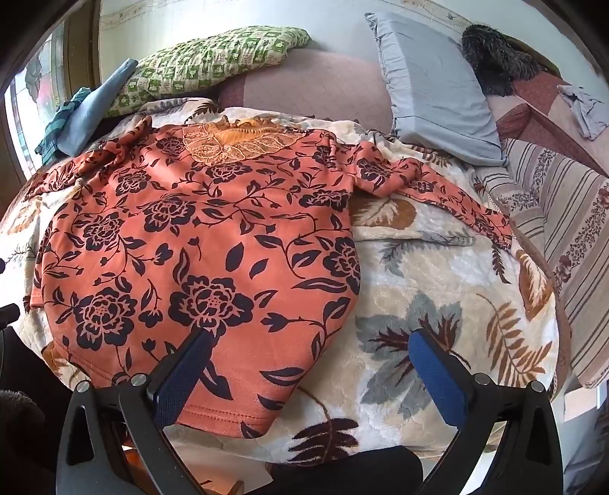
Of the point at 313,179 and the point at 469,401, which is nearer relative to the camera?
the point at 469,401

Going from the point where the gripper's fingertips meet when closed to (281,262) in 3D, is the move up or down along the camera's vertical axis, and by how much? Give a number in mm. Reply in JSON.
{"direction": "up", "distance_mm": 34}

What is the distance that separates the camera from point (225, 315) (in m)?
0.19

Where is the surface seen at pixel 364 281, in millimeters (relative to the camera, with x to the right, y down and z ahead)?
(63, 24, 258)

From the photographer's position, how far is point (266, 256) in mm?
232

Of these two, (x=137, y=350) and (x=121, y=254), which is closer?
(x=137, y=350)

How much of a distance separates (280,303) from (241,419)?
0.345ft

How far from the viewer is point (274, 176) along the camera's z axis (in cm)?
33.7

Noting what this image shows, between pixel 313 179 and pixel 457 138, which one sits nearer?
pixel 313 179

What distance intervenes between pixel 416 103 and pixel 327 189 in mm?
359

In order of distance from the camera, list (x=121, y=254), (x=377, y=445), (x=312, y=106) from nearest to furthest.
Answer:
(x=377, y=445)
(x=121, y=254)
(x=312, y=106)

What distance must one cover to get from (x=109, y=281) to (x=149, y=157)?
26.6 cm

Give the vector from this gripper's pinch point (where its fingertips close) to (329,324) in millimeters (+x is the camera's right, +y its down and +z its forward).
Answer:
(16, 19, 65)

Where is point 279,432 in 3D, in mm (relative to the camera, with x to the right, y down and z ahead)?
(-26, 150, 163)

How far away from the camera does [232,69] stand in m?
0.45

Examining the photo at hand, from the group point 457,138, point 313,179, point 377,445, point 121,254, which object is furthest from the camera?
point 457,138

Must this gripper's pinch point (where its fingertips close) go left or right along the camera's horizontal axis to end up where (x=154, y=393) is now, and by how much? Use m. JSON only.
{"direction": "left", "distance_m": 0.053}

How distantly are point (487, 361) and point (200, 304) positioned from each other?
0.34 m

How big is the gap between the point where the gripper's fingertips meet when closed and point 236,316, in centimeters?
8.9

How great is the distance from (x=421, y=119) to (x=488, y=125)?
269mm

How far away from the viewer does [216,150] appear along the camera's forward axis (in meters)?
0.37

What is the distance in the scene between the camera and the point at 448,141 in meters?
0.45

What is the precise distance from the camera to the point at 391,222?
1.133 feet

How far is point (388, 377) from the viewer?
7.72 inches

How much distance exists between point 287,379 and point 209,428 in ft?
0.24

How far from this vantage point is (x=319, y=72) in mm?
506

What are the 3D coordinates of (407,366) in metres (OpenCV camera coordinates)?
(0.099, 0.107, 0.203)
